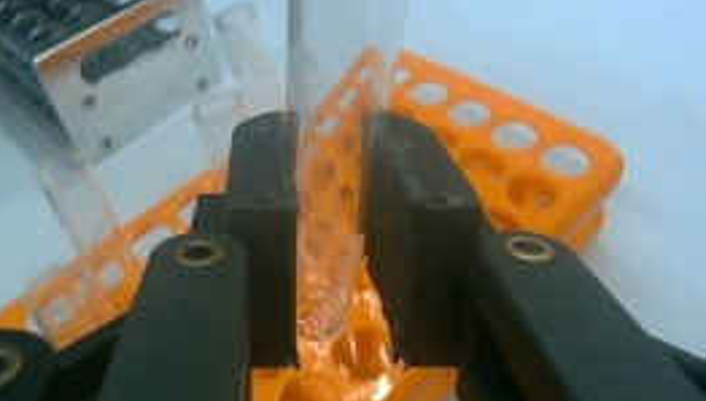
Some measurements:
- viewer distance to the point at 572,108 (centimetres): 32.7
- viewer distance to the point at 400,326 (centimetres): 8.8
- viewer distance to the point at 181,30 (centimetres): 32.3
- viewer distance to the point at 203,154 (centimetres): 32.1
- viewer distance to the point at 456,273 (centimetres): 8.4
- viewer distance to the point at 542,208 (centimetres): 22.2
